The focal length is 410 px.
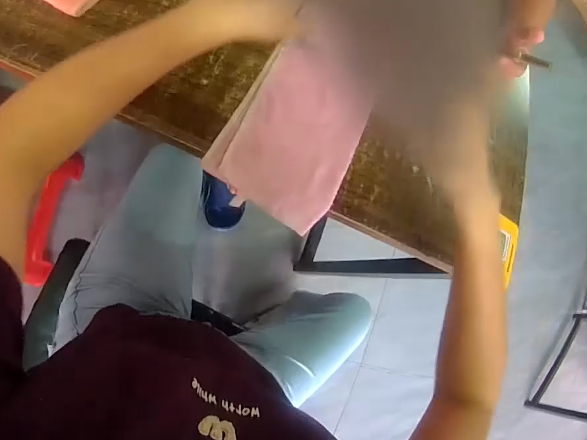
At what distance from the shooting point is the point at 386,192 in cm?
45.3

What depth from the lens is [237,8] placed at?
0.950 feet

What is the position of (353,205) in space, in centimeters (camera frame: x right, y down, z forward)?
(6.5, -1.5, 43.7)

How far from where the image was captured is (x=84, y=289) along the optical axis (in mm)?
525

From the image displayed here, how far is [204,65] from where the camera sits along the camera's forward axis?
1.278 feet

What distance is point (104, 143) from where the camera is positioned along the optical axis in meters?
1.035

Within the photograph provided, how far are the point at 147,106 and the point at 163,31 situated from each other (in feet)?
0.380

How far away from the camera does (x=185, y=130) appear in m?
0.377

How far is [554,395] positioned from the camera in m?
1.447

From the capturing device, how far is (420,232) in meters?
0.459

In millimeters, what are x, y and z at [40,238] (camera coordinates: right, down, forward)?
(-666, 62, 927)

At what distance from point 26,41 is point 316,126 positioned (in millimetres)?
327

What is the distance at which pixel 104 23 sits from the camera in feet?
1.173

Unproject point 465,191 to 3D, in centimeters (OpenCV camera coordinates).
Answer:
(14.2, -2.1, 31.3)

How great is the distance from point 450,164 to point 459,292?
0.372 ft
